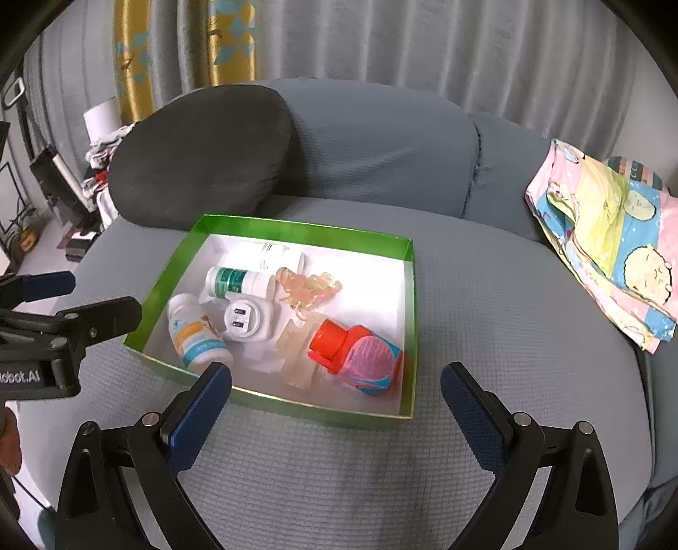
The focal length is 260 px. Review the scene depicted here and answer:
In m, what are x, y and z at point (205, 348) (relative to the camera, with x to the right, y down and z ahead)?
(-0.119, 0.054, 0.211)

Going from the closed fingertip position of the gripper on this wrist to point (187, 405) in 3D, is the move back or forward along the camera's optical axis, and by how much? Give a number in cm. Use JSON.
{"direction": "back", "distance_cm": 5.9}

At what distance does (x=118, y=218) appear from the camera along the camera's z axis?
40.1cm

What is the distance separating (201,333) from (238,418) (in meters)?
0.090

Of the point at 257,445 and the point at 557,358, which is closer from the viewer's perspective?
the point at 257,445

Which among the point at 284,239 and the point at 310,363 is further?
the point at 284,239

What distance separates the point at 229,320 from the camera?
0.757 ft

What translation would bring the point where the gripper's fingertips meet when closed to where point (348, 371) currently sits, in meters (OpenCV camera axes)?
(0.009, 0.033, 0.084)

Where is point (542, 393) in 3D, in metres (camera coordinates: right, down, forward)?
(0.267, 0.136, 0.243)

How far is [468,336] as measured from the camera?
0.964 feet

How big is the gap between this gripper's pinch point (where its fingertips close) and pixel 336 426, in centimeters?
13.1

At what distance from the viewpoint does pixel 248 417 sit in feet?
0.724

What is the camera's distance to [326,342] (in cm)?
22.0

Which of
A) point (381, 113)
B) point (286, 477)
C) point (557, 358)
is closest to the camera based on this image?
point (286, 477)

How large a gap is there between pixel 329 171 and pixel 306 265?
234 mm

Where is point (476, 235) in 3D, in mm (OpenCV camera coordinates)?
(258, -100, 431)

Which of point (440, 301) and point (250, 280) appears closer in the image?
point (250, 280)

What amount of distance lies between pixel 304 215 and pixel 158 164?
281 mm

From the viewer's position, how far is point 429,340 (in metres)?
0.288

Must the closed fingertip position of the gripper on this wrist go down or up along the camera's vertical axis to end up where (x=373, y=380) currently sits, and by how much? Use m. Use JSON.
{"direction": "down", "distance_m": 0.042}

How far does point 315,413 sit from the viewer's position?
0.187 m

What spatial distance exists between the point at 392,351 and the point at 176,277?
9.93 inches

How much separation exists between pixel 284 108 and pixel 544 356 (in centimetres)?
54.2

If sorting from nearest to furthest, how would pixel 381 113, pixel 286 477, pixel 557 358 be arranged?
pixel 286 477, pixel 557 358, pixel 381 113

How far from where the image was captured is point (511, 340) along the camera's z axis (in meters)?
0.292

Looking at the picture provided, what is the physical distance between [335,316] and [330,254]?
77 mm

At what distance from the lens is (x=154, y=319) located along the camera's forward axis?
9.17 inches
